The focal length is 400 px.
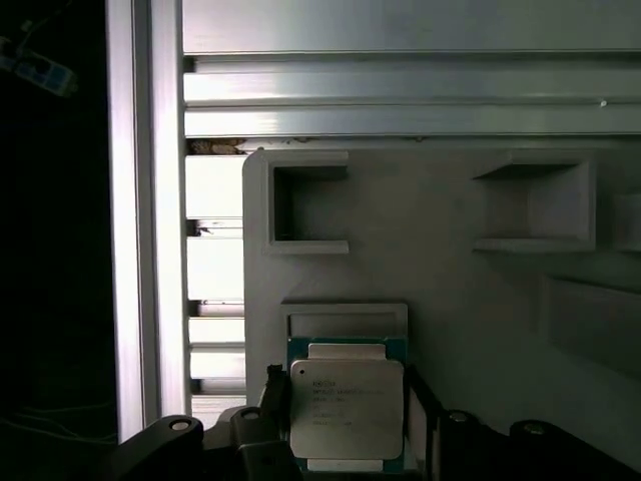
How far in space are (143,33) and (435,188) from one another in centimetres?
16.0

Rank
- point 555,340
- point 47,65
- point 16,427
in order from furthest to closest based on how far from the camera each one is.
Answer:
1. point 16,427
2. point 47,65
3. point 555,340

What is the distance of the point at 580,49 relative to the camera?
0.617ft

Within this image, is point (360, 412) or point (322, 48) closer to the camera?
point (360, 412)

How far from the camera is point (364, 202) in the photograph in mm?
187

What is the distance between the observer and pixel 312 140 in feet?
0.63

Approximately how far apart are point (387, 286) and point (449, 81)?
10.3 centimetres

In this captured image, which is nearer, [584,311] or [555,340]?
[584,311]

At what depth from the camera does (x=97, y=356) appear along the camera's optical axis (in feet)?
3.36

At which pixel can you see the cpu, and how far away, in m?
(346, 411), 0.147 m

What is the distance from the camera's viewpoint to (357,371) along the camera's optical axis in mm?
147

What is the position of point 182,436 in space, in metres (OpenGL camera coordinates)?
(-0.032, -0.045, -0.094)

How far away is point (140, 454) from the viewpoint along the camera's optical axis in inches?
3.46

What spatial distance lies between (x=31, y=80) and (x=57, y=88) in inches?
2.64

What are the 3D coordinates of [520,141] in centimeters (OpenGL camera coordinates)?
(9.8, 5.2, -19.1)

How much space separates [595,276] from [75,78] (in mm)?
1169

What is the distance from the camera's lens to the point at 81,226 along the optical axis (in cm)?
100.2

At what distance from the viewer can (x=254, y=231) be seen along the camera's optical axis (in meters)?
0.19
